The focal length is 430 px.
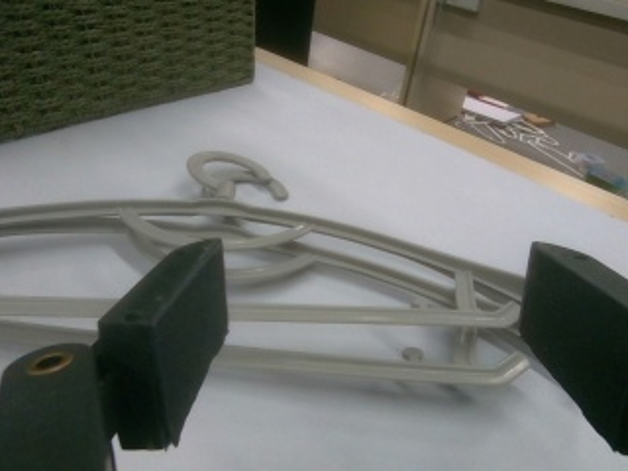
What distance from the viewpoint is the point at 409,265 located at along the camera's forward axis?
29.1cm

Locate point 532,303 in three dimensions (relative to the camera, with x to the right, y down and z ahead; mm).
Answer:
(48, 15, 92)

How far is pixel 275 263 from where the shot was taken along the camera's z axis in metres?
0.27

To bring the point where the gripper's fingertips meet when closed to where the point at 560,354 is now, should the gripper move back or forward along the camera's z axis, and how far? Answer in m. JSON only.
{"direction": "back", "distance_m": 0.028}

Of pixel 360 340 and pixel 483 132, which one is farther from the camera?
pixel 483 132

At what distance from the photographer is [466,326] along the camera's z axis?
0.24 m

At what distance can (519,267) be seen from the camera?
0.994 ft

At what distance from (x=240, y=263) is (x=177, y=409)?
206 mm

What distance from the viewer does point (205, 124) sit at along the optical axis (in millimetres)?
425

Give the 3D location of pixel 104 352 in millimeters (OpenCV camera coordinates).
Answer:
(-32, 18, 66)

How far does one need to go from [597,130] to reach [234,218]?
5.285ft

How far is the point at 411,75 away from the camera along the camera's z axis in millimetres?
1813

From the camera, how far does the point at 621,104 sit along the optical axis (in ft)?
4.53

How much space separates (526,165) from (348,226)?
307mm

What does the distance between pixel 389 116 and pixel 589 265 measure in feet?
1.59

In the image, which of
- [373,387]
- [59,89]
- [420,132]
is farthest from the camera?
[420,132]

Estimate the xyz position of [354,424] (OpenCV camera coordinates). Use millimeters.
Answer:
(19, 89, 199)

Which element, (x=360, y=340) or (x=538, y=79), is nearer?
(x=360, y=340)

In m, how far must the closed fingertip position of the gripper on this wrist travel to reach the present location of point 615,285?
0.06

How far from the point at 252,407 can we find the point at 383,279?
4.44 inches

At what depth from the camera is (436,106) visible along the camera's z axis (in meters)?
2.09

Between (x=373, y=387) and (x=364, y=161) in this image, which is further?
(x=364, y=161)

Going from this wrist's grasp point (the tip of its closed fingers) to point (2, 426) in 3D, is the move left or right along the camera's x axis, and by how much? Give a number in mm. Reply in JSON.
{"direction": "left", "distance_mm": 50}

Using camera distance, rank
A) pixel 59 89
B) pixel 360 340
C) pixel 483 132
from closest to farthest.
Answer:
pixel 360 340
pixel 59 89
pixel 483 132

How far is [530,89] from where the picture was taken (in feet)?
5.06

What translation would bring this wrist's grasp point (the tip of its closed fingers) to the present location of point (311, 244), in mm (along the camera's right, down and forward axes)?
(-16, 0, 186)

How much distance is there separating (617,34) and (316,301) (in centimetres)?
158.7
